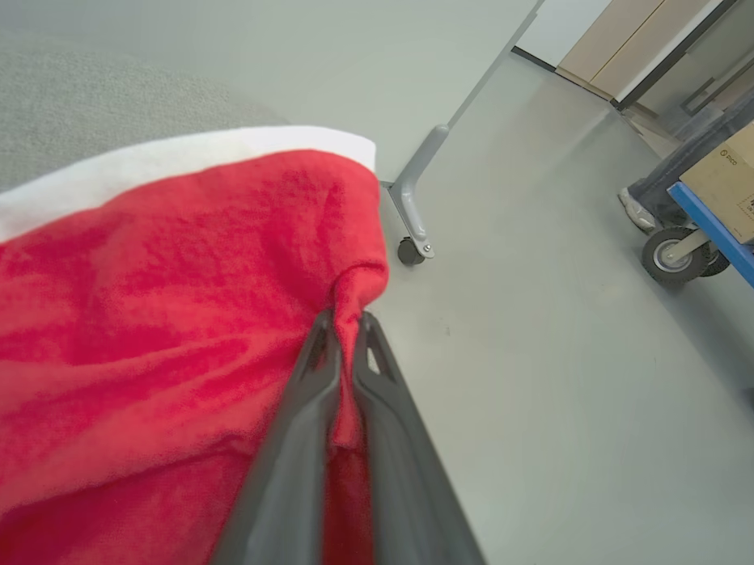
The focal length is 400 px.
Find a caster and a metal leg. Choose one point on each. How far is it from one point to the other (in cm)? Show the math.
Caster: pixel (675, 271), depth ≈ 131.1 cm
Metal leg: pixel (402, 188), depth ≈ 86.9 cm
Difference in the image plane ≈ 100.6 cm
Depth difference = 131.1 - 86.9 = 44.2 cm
Total distance = sqrt(difference in the image plane^2 + depth difference^2) = sqrt(100.6^2 + 44.2^2) = 109.9 cm
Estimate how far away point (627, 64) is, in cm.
268.9
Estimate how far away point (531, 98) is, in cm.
204.2
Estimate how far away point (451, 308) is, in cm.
83.9
